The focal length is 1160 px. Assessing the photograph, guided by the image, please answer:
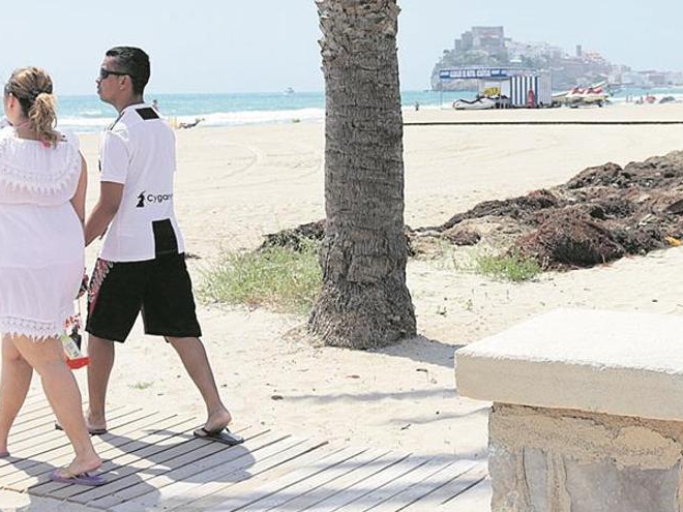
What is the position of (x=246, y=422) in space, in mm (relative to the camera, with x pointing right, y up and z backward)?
(-491, -863, -5989)

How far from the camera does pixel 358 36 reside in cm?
736

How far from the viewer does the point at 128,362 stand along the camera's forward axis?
7.39 meters

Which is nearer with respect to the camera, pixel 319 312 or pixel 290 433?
pixel 290 433

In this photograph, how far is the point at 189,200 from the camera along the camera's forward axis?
18006 mm

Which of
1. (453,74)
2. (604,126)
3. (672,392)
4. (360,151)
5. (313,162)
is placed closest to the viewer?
(672,392)

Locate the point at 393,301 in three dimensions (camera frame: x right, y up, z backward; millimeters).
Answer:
(340, -296, -7517)

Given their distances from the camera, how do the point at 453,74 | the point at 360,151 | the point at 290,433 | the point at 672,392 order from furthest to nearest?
the point at 453,74, the point at 360,151, the point at 290,433, the point at 672,392

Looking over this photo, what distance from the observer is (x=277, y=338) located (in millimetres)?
7832

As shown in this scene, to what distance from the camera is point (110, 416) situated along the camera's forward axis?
6.03m

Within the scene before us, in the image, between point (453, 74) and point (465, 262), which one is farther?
point (453, 74)

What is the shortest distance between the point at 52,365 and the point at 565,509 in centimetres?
283

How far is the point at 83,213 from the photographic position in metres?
5.05

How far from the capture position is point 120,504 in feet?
15.6

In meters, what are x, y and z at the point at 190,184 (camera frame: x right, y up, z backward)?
(-2.72, 1.29, -20.90)

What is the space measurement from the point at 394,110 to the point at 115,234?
268 centimetres

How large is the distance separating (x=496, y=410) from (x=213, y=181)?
62.2ft

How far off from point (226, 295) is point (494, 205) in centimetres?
496

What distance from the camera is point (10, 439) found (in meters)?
5.69

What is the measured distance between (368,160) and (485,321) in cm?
164

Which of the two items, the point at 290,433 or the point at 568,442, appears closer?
the point at 568,442

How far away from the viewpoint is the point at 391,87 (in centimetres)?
743

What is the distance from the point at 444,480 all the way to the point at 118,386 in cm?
262
